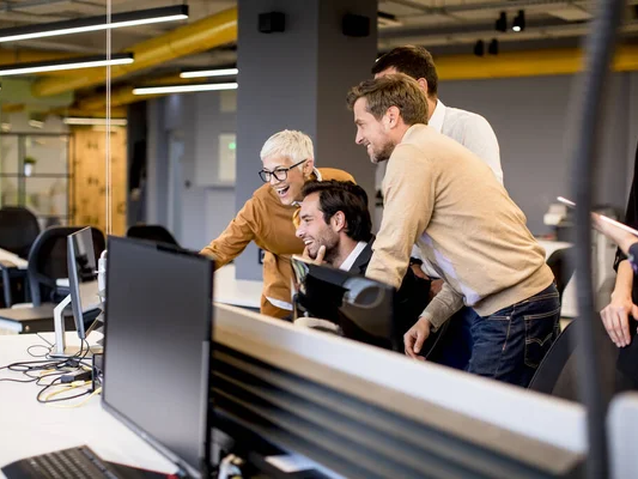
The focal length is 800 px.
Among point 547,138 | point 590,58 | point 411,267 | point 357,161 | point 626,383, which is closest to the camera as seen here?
point 590,58

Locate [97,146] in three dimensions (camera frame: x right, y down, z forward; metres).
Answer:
(-4.26, -1.78, 15.40)

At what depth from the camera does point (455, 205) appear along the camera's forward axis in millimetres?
2167

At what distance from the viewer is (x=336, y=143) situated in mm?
5630

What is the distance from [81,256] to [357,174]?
3578 millimetres

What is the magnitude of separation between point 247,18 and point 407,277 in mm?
3744

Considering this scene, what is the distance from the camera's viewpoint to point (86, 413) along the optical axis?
6.70 ft

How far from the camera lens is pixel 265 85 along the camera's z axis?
18.6 ft

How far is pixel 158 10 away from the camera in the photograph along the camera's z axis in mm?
5914

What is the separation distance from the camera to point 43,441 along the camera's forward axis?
1820 millimetres

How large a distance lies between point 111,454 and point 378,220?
8457 mm

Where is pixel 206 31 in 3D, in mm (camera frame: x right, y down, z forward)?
(-1144, -2112, 8149)

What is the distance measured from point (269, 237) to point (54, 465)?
1643 mm

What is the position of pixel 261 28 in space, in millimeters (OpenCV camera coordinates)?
(-395, -1453, 5513)

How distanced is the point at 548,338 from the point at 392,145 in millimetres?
732

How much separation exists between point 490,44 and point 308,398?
887 centimetres

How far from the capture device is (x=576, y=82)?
0.61 meters

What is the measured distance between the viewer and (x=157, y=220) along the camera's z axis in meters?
15.4

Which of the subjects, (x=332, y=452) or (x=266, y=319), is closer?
(x=332, y=452)

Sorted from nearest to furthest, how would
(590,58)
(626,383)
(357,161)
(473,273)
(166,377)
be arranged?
(590,58) → (166,377) → (626,383) → (473,273) → (357,161)

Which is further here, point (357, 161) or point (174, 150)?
point (174, 150)

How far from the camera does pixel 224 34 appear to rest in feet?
25.8

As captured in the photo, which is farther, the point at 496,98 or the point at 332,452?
the point at 496,98
